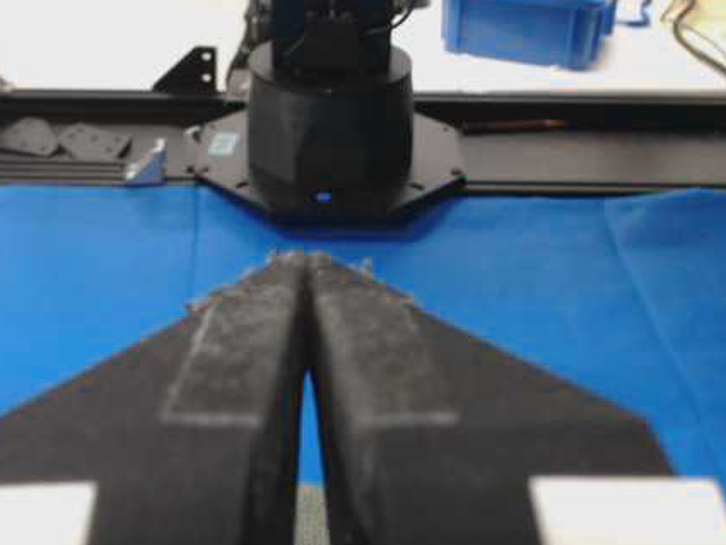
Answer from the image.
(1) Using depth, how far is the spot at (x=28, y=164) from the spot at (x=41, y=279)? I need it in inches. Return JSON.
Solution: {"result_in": 6.8}
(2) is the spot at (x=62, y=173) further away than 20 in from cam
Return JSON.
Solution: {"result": true}
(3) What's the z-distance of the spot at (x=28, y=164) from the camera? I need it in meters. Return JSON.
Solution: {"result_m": 0.841}
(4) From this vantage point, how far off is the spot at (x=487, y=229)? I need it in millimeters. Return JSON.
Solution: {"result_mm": 771}
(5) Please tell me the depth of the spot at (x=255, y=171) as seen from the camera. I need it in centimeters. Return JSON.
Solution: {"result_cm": 80.4}
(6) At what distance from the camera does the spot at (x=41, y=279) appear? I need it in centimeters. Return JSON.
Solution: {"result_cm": 70.2}
